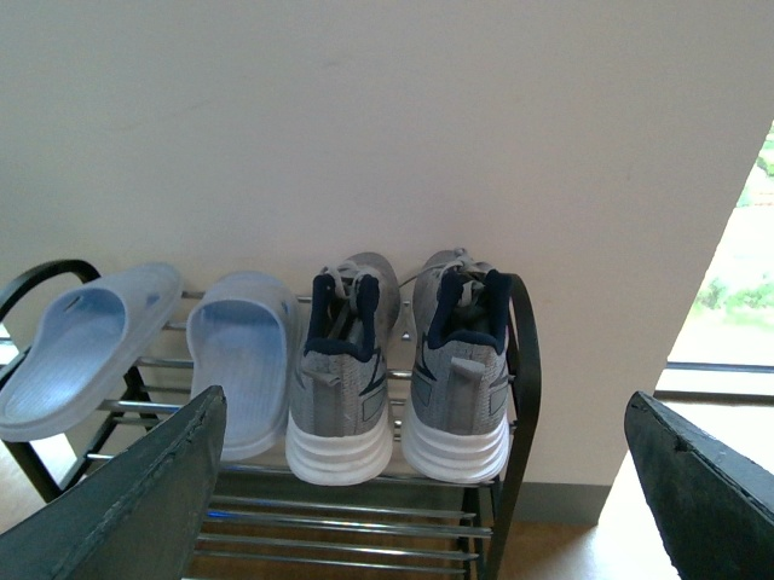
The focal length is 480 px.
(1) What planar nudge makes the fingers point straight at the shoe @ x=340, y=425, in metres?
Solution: You'd go 0.042 m to the left and 0.183 m down.
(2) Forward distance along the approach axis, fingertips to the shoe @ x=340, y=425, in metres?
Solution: 0.175 m more.
